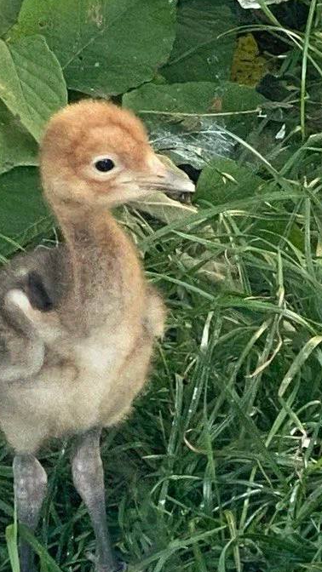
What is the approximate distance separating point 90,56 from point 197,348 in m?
0.66

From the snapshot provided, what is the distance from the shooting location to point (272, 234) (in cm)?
275

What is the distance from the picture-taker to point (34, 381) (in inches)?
88.3

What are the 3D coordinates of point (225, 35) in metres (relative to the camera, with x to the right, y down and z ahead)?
(0.13, -0.50, 3.13)

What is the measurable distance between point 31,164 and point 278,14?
0.73m

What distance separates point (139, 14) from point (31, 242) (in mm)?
484

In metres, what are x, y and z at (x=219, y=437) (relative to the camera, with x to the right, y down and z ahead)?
(0.09, 0.24, 2.52)

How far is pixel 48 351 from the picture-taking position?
2223mm

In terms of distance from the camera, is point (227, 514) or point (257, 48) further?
point (257, 48)

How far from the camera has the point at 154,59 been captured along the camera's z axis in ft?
9.74

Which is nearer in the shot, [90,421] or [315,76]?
[90,421]

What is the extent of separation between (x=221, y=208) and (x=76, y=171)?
0.57 metres

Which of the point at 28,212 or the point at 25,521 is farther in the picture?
the point at 28,212

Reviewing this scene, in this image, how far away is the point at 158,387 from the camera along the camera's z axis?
259 centimetres

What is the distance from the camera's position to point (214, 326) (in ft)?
8.46

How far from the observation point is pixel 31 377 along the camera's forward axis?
224 cm

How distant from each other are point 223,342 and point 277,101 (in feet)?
2.41

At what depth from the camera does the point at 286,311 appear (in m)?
2.50

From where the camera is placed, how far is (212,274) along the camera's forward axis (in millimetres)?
2725

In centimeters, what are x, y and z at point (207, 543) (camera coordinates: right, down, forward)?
(7, 39, 236)

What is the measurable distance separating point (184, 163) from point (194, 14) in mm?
343
